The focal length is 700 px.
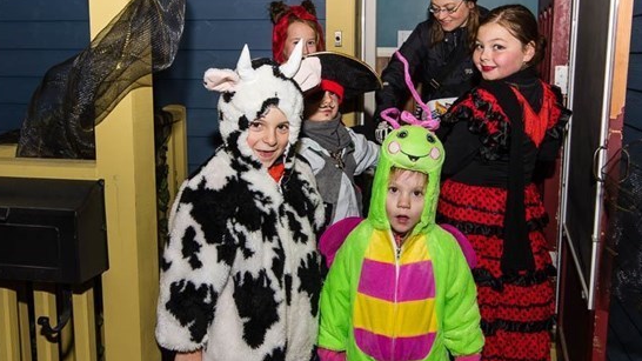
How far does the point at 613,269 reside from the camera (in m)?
2.14

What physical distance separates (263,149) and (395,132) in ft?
1.28

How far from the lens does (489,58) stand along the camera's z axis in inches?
91.9

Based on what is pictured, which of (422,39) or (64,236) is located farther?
(422,39)

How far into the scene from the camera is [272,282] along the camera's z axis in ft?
6.40

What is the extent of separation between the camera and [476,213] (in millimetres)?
2384

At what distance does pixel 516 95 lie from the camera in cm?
229

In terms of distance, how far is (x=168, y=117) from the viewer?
3.15 m

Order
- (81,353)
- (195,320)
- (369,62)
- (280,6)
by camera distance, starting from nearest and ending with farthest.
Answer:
(195,320), (81,353), (280,6), (369,62)

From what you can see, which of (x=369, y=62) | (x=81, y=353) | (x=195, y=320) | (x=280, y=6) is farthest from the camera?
(x=369, y=62)

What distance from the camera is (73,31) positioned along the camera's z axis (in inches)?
150

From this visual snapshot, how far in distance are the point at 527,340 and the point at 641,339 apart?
22.9 inches

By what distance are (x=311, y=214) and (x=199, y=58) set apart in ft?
6.20

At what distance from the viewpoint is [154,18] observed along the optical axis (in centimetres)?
206

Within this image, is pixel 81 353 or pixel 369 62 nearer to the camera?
pixel 81 353

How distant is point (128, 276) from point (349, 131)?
0.99 m

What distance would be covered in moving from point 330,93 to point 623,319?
1.53 meters

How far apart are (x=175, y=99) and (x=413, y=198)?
217 centimetres

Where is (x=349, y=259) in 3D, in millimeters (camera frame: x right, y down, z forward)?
(85, 232, 2078)

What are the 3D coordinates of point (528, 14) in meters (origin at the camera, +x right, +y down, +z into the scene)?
(0.69, -0.55, 2.32)

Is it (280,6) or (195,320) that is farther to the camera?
(280,6)

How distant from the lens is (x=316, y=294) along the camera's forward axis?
2105mm

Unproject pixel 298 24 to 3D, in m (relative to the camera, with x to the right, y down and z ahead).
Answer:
(-0.09, -0.63, 2.85)
